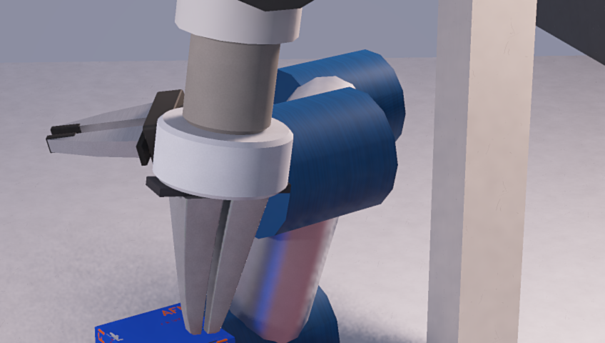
Between the spot at pixel (x=593, y=18) and the spot at pixel (x=223, y=336), which is at greater depth?

the spot at pixel (x=593, y=18)

Which is further into the scene, the spot at pixel (x=175, y=299) or the spot at pixel (x=358, y=131)?

the spot at pixel (x=175, y=299)

closest to cam between the spot at pixel (x=309, y=331) and the spot at pixel (x=189, y=309)?

the spot at pixel (x=189, y=309)

Is the spot at pixel (x=256, y=319) less than 1.9 feet out from the lens?

no

How much distance lies between the spot at pixel (x=223, y=336) and the spot at pixel (x=175, y=299), point to point?

approximately 8.8 feet

Find the real distance, not the image one, between the spot at pixel (x=593, y=18) and the spot at pixel (x=189, y=309).

approximately 16.0 feet

Give an estimate of the distance between the spot at pixel (x=358, y=131) and the spot at pixel (x=309, y=331).

approximately 0.7 feet

